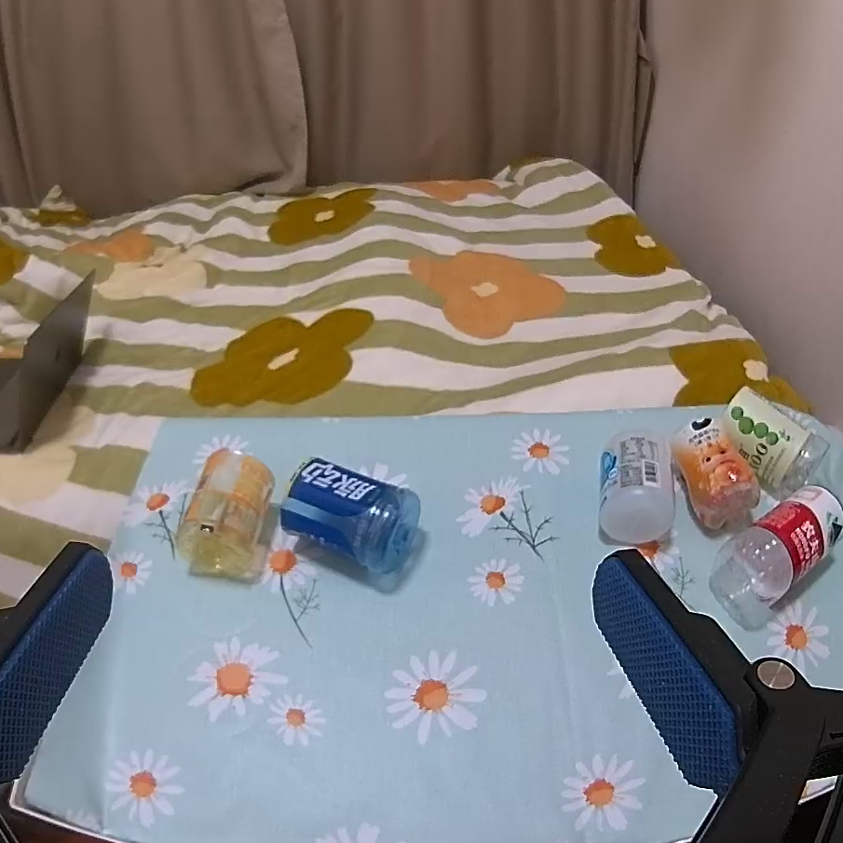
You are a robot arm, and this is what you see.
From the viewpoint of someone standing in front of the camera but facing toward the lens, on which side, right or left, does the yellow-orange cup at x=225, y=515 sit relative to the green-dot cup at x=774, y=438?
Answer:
Right
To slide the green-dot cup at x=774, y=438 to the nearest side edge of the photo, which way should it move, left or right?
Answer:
Right
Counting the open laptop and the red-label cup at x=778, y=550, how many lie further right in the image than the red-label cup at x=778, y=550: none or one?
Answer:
None
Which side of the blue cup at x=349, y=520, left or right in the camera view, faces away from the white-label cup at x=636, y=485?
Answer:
Left
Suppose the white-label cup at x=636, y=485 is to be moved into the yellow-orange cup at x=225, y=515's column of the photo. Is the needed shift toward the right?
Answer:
No
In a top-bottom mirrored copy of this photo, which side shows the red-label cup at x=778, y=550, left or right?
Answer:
Right
